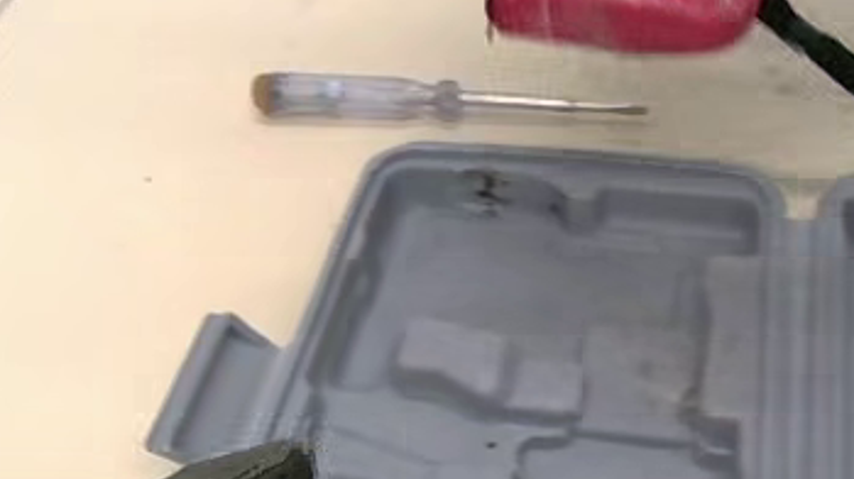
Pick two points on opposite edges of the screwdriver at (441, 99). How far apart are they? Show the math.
True size ≈ 13.0 cm
Opposite edges: (252, 93), (644, 106)
Apparent size = √((644 − 252)² + (106 − 93)²) = 392 px
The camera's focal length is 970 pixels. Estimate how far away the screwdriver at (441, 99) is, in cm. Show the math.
Distance = focal length × true size / apparent size = 970 × 13.0 / 392 = 32.2 cm
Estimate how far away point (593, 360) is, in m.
0.246
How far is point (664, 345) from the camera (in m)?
0.246
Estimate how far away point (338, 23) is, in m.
0.348
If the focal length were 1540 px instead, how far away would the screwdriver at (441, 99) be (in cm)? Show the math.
Distance = focal length × true size / apparent size = 1540 × 13.0 / 392 = 51.1 cm
